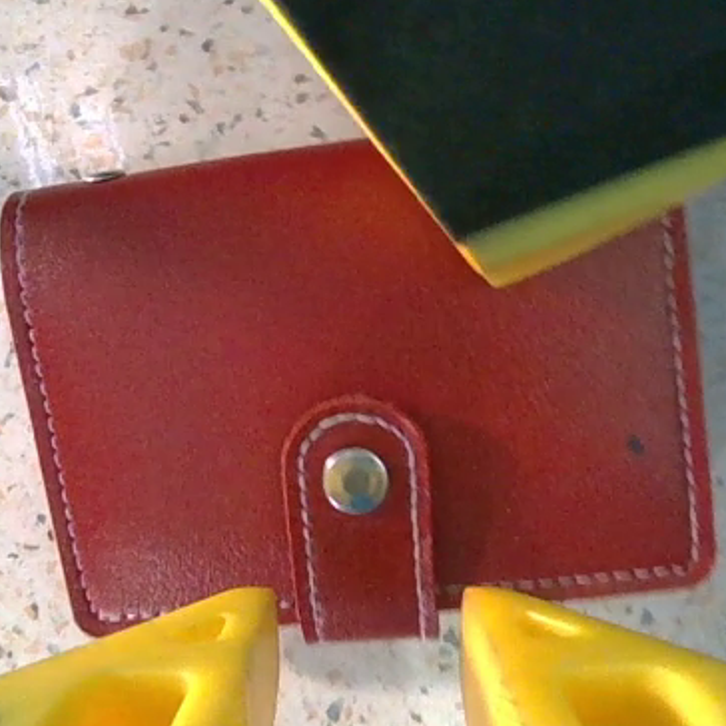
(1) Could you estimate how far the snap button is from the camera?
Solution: 11.4 centimetres.
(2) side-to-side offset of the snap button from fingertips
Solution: Left 0.2 centimetres.
